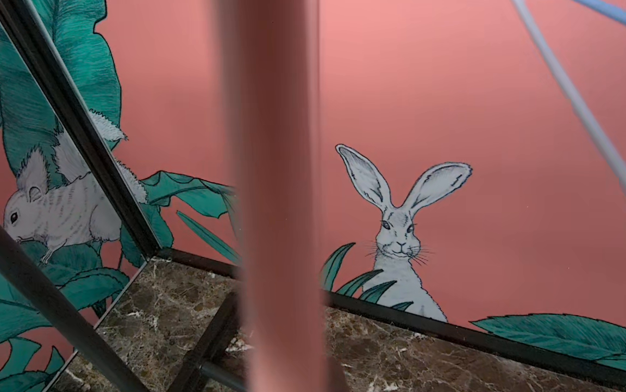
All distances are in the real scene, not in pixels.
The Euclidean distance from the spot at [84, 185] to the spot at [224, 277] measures 30.0 centimeters.
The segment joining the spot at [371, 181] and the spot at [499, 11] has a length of 23.8 centimeters.
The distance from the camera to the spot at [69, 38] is 52.0 centimeters.
